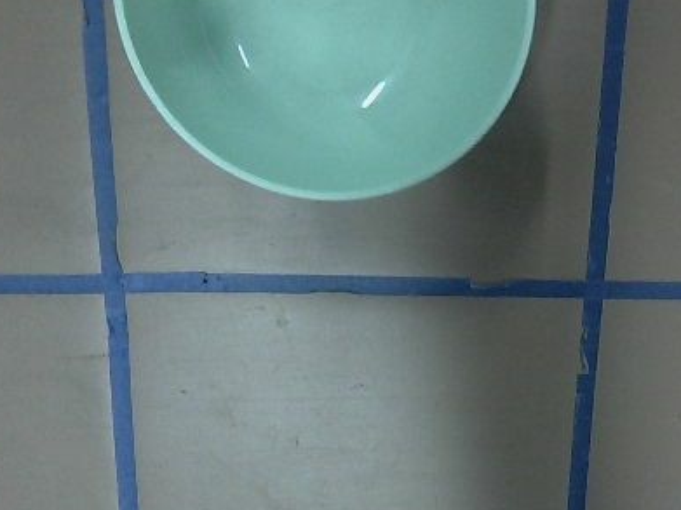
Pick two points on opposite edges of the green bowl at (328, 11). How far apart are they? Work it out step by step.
Real size ≈ 15.3 cm
Edge pixels: (121, 27), (532, 27)
Size in pixels = 532 - 121 = 411 px
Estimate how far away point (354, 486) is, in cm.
43.5
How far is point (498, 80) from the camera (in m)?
0.319
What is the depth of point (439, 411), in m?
0.427
